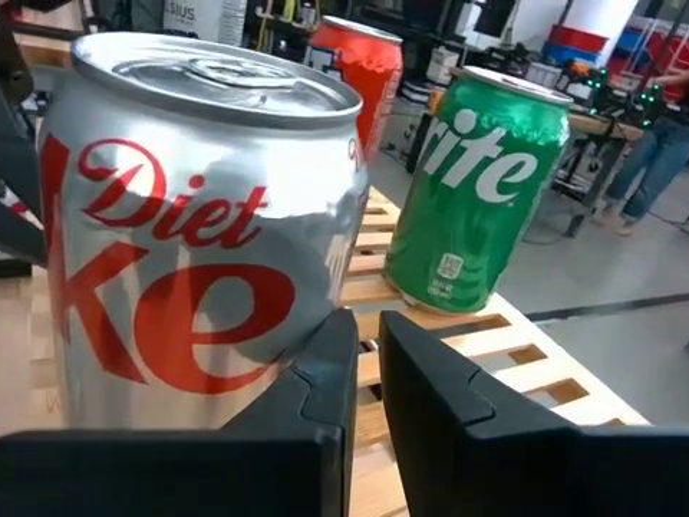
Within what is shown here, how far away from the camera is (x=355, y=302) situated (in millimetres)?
258

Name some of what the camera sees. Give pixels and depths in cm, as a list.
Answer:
- upright silver Diet Coke can (200, 244): 7.5 cm

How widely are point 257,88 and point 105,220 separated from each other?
0.124 feet

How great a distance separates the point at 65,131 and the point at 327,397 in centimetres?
5.8

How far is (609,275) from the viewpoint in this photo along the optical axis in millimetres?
2999

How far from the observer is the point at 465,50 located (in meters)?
3.75

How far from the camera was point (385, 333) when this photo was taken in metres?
0.10

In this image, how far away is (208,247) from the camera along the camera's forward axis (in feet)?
0.25

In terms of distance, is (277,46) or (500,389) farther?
(277,46)

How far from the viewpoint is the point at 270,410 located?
6.3 cm

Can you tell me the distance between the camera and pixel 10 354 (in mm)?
365

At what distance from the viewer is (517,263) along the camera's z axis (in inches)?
110.71

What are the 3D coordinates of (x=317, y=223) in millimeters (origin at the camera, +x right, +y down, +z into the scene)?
(-5, -6, 83)

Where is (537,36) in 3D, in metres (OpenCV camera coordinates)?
(1.610, -1.852, 3.899)

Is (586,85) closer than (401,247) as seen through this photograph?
No

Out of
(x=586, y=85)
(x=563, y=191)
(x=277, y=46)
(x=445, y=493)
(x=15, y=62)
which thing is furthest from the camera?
(x=277, y=46)

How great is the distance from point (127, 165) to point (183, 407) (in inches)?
1.91

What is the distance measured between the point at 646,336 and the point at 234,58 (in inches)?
112.24
